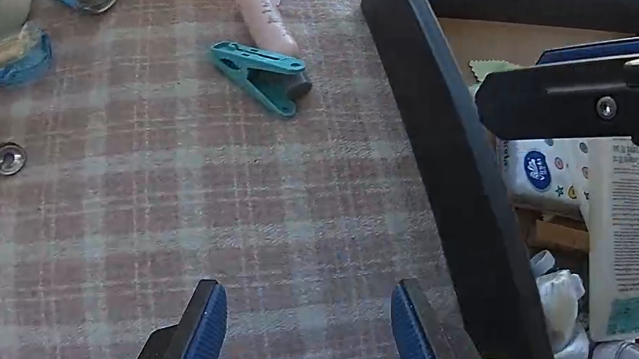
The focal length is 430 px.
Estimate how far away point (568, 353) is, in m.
0.158
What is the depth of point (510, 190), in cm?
19.7
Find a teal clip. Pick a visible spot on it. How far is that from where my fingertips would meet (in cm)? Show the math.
Where the fingertips would meet: pixel (308, 288), depth ≈ 13.1 cm
Teal clip: pixel (275, 79), depth ≈ 20.9 cm
Ahead = object depth − fingertip depth = 20.9 − 13.1 = 7.8 cm
Right of the fingertips ≈ -1.6 cm
Down from the fingertips ≈ -8.2 cm
Distance = √(ahead² + right² + down²) = √(7.8² + (-1.6)² + (-8.2)²) = 11.4 cm
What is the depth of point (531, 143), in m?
0.199
